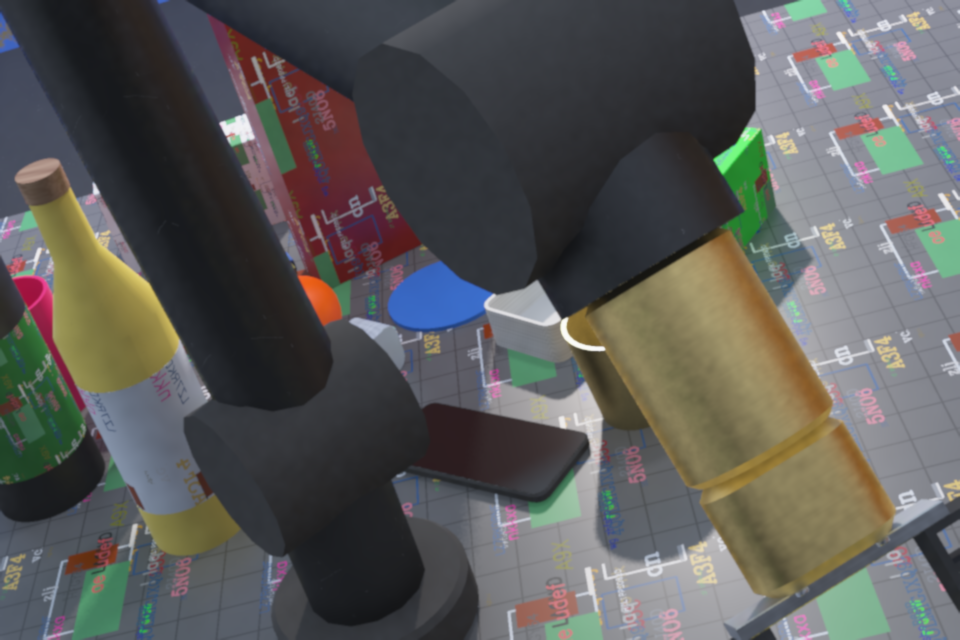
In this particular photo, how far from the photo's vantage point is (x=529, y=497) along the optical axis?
3.617 ft

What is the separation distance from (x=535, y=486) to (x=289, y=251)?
47.5 cm

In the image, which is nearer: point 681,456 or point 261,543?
point 681,456

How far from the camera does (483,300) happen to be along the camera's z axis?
1327mm

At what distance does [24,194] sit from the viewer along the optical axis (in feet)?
3.36

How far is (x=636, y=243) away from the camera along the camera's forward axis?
0.55 meters

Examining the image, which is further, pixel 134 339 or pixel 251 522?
pixel 134 339

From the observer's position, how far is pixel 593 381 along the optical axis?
1122mm

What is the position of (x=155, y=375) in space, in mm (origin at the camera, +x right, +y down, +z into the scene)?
(-218, 37, 1083)

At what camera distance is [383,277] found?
4.618 ft

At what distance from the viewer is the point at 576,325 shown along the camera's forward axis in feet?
3.75

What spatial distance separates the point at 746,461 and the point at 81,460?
79.7 centimetres

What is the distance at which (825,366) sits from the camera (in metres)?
1.14

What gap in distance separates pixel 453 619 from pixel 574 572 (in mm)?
90

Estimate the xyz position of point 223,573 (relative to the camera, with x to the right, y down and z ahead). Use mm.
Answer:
(-180, 178, 1132)

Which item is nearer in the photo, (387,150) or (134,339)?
(387,150)

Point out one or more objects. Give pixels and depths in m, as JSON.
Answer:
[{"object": "bottle", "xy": [126, 369], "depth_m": 1.071}, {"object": "phone", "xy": [497, 452], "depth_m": 1.149}]

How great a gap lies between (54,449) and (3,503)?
0.217ft
